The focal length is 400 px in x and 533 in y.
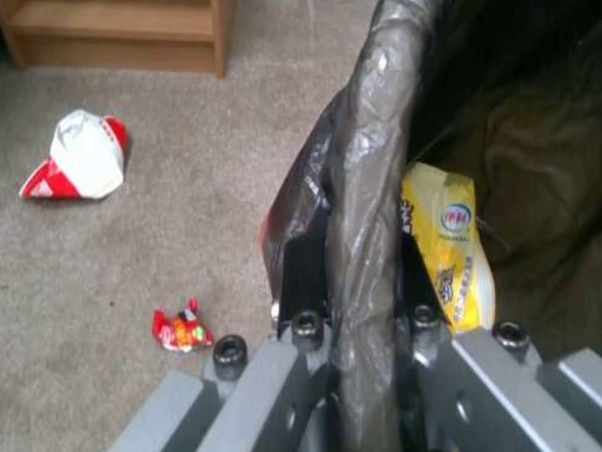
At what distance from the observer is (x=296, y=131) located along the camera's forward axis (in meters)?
0.676

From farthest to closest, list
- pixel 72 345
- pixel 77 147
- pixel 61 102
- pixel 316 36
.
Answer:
pixel 316 36, pixel 61 102, pixel 77 147, pixel 72 345

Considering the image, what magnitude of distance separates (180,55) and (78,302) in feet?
1.308

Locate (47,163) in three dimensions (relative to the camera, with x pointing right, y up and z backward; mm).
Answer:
(-340, 63, -543)

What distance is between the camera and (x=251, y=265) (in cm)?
52.7

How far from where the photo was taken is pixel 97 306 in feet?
1.594

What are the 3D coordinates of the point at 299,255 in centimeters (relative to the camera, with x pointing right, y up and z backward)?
(0.0, -0.7, -12.9)

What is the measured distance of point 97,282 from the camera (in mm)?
502

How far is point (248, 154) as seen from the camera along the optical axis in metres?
0.637

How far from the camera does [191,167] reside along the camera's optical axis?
0.616 metres

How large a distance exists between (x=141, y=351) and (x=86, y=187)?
21.2 centimetres

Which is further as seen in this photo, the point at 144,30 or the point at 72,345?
the point at 144,30

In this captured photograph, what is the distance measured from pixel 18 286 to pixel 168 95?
0.332 meters

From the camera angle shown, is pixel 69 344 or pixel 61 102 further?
pixel 61 102

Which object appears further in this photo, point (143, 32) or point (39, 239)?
point (143, 32)

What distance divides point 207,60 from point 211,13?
73mm

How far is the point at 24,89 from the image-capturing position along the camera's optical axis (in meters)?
0.692

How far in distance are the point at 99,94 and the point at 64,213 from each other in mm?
213

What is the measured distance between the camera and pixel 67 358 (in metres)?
0.449

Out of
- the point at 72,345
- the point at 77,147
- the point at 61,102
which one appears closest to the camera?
the point at 72,345

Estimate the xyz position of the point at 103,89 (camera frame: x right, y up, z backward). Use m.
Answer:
(-0.347, 0.180, -0.707)

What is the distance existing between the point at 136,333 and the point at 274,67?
0.462 metres

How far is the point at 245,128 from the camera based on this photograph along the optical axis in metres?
0.672
